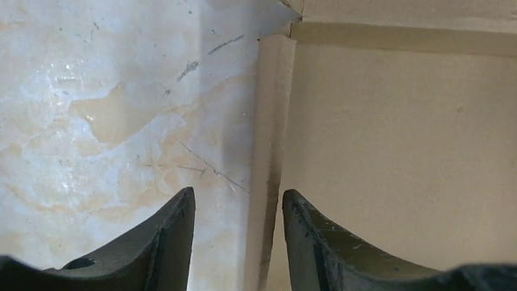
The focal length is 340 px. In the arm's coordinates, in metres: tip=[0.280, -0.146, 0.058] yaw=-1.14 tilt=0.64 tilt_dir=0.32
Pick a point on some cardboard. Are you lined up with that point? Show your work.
Cardboard: pixel (397, 142)
Going straight down, the gripper lands at: (236, 170)
Error right in the image ≈ 0.091 m
Error up in the image ≈ 0.014 m
Image right, in the arm's axes = (cos(yaw), sin(yaw)) = (cos(-1.14), sin(-1.14)) = (0.418, -0.909)
Image up, in the arm's axes = (-sin(yaw), cos(yaw)) = (0.909, 0.418)
Move = error right × image right + error up × image up = 0.091 × (0.418, -0.909) + 0.014 × (0.909, 0.418) = (0.051, -0.077) m
Goal = tip + move = (0.280, -0.146) + (0.051, -0.077) = (0.331, -0.223) m
Distance to move = √(0.051² + (-0.077)²) = 0.092 m
Lined up (within 0.02 m)? 0.092 ≥ 0.02, so no
